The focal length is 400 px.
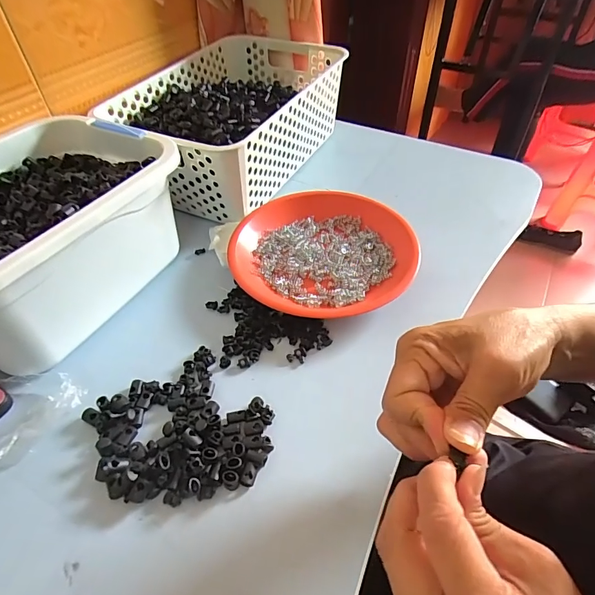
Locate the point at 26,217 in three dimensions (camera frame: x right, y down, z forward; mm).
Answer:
(-247, -73, 369)

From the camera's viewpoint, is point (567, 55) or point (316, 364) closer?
point (316, 364)

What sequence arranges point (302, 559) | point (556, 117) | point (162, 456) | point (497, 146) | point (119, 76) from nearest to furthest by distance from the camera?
point (302, 559) → point (162, 456) → point (119, 76) → point (556, 117) → point (497, 146)

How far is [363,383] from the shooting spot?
1.139 ft

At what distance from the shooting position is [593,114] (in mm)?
1661

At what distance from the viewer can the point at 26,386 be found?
1.119 ft

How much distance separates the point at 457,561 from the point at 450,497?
0.080ft

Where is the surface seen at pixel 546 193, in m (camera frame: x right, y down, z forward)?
(0.962, -0.402, 1.561)

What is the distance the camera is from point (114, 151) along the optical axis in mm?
431

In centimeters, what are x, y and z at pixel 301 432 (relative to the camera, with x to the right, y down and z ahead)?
(0.3, 10.5, 31.5)

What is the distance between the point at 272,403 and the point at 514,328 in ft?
0.61

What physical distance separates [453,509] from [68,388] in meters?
0.30

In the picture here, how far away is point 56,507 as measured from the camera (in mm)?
276

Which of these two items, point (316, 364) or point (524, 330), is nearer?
point (524, 330)

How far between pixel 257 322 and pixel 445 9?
1363mm

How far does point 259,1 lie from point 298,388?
1.944ft

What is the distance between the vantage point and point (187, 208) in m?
0.50

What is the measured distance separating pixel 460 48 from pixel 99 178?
1.35m

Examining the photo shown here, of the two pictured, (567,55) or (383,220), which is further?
(567,55)

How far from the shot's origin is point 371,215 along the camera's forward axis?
46.8 cm

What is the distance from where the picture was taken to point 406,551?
176mm

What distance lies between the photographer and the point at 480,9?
3.949 ft

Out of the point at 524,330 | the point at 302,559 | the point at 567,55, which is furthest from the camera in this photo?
the point at 567,55
